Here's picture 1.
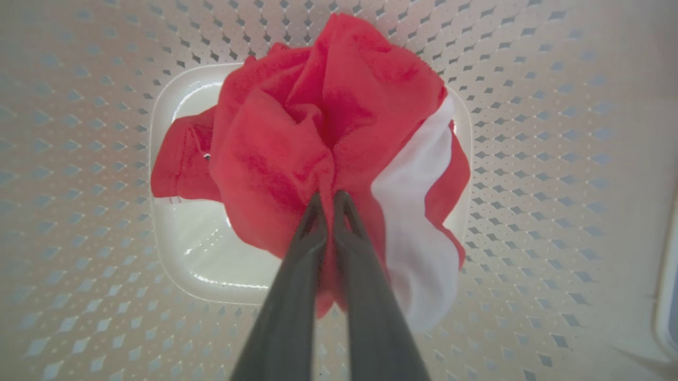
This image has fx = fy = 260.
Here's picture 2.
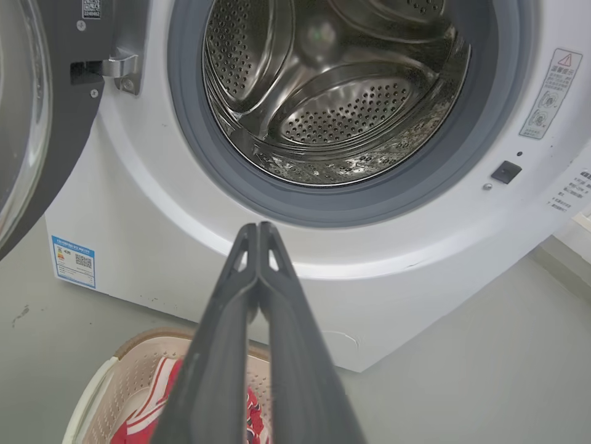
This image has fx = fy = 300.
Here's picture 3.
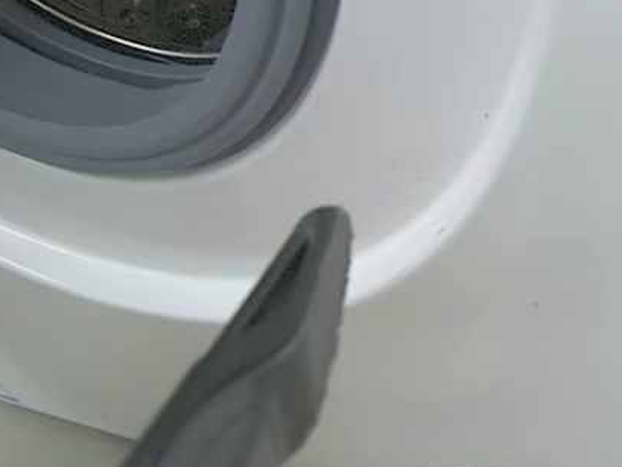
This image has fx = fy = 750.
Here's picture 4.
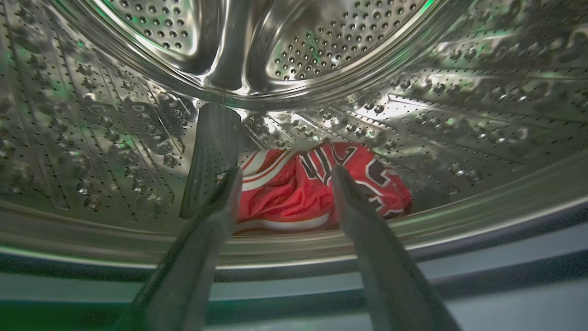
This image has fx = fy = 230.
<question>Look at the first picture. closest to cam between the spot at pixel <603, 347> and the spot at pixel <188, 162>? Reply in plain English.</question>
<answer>Pretty sure it's the spot at pixel <603, 347>.</answer>
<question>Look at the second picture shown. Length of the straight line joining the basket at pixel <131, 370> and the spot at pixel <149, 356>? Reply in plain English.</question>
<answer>Somewhere around 2.8 centimetres.</answer>
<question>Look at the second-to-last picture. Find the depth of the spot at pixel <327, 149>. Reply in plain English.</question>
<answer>The depth is 29.8 centimetres.</answer>
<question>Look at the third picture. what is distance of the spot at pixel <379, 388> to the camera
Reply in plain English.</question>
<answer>That's 38.2 centimetres.</answer>
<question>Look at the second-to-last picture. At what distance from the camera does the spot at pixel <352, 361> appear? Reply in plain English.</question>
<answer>It's 37.1 centimetres away.</answer>
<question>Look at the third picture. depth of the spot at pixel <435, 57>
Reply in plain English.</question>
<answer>About 23.7 centimetres from the camera.</answer>
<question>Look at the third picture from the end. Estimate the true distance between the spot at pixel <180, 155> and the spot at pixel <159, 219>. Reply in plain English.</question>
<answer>Estimated: 9.3 centimetres.</answer>
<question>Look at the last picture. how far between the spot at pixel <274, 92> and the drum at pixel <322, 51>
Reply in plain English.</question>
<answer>That's roughly 10.2 centimetres.</answer>
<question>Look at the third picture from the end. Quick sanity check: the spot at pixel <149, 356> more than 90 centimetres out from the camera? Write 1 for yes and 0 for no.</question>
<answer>0</answer>
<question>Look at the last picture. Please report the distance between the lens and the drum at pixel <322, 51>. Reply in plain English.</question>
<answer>That's 35.4 centimetres.</answer>
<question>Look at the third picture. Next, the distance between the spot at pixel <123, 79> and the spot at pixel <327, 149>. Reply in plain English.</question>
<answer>That's roughly 16.1 centimetres.</answer>
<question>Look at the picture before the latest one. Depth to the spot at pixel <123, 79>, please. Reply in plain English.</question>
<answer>Depth: 41.4 centimetres.</answer>
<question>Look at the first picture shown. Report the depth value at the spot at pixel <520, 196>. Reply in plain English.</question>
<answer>18.2 centimetres from the camera.</answer>
